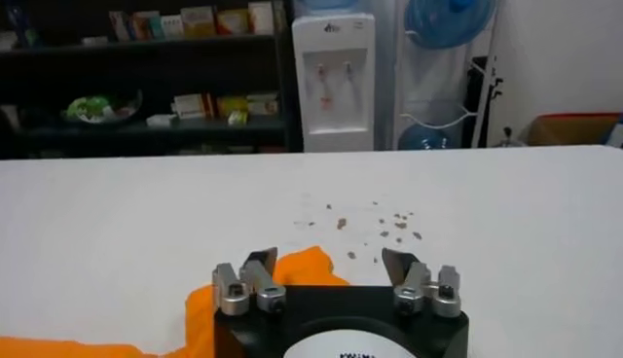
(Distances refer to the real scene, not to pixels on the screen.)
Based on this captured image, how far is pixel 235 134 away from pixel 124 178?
1105mm

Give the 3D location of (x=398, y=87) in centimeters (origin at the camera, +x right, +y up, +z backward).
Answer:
(34.5, 38.6, -131.6)

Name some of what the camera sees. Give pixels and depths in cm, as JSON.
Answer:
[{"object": "counter", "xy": [117, 224], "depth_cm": 33.6}, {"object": "T-shirt", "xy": [302, 264], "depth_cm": 26.2}]

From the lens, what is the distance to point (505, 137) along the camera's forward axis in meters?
1.681

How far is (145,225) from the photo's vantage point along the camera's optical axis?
0.332 metres

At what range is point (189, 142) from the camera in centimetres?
164.3

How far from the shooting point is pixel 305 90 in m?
1.279

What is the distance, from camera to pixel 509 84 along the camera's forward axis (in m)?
1.563

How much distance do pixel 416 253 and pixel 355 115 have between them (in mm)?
1114

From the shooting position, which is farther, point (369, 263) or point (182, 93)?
point (182, 93)

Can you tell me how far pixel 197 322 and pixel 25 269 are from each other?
19.7 centimetres

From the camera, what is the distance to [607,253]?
0.813ft

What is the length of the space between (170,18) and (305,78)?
2.392ft

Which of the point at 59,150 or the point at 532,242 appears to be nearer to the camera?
the point at 532,242

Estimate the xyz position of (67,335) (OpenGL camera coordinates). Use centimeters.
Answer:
(-17.8, -11.1, -22.7)

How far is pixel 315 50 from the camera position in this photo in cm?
117.7

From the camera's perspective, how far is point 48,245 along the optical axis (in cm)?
31.5

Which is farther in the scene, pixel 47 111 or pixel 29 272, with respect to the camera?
pixel 47 111
